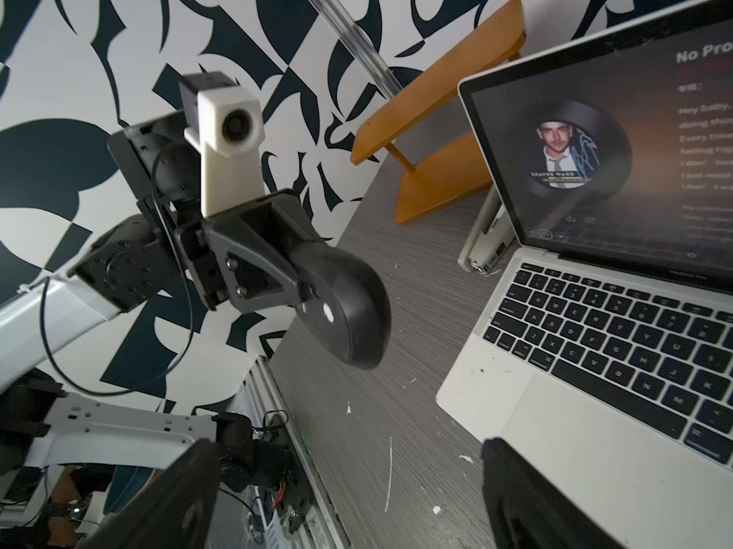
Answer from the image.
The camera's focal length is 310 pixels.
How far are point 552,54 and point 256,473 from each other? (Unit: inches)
22.9 inches
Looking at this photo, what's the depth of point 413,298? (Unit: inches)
19.6 inches
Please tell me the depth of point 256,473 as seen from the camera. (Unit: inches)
18.5 inches
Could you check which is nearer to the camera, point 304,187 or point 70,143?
point 70,143
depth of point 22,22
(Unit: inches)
17.9 inches
